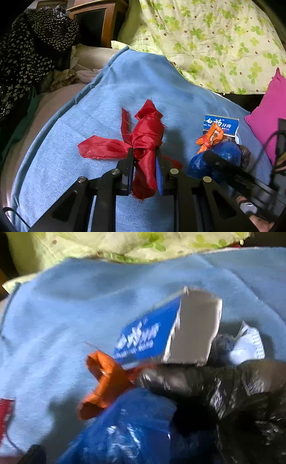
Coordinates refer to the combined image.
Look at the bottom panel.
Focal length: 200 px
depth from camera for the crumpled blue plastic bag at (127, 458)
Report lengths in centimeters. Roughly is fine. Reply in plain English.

Measured from the camera, the crumpled blue plastic bag at (127, 458) is 7 cm away.

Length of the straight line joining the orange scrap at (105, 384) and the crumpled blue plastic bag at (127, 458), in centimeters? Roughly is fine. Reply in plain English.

Taking depth into account, the orange scrap at (105, 384) and the crumpled blue plastic bag at (127, 458) are 5 cm apart.

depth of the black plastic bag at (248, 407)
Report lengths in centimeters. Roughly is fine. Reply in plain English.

From the viewpoint of this photo, the black plastic bag at (248, 407) is 9 cm away.

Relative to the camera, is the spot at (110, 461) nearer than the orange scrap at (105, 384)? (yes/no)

Yes

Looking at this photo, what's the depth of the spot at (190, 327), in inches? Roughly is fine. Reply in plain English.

The spot at (190, 327) sits 5 in from the camera.

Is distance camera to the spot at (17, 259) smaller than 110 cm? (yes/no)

Yes

